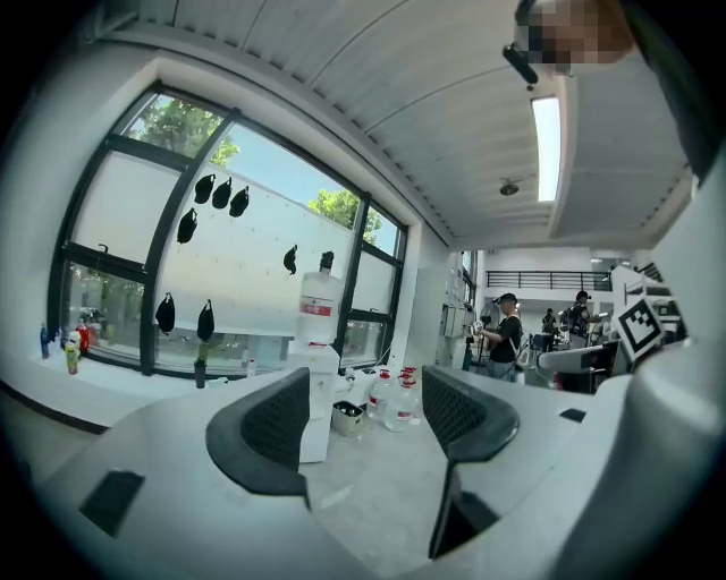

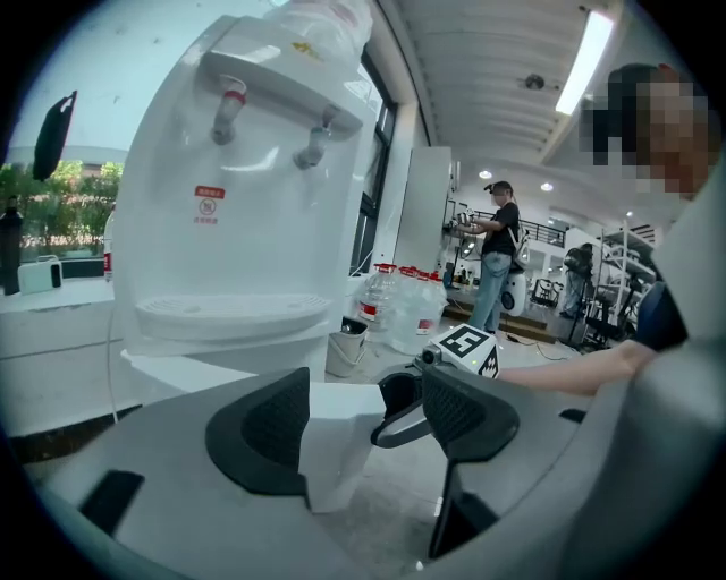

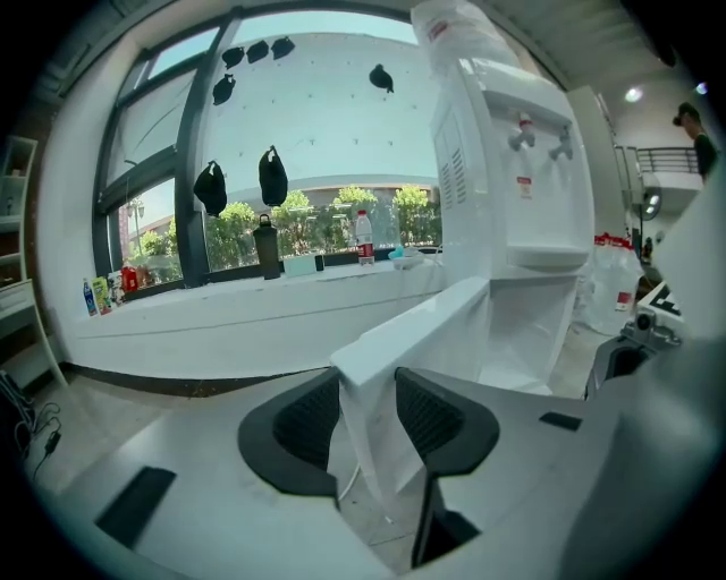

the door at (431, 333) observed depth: 0.12m
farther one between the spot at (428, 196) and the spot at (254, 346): the spot at (428, 196)
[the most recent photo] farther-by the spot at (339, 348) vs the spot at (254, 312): 0.09m
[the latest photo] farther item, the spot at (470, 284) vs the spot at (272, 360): the spot at (272, 360)
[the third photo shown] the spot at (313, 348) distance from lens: 0.49m
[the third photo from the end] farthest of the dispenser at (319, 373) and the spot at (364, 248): the spot at (364, 248)
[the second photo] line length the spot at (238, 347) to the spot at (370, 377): 0.70m
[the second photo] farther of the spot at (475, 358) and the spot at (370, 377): the spot at (370, 377)
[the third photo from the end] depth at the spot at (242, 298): 1.19m
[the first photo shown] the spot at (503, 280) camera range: 6.49m
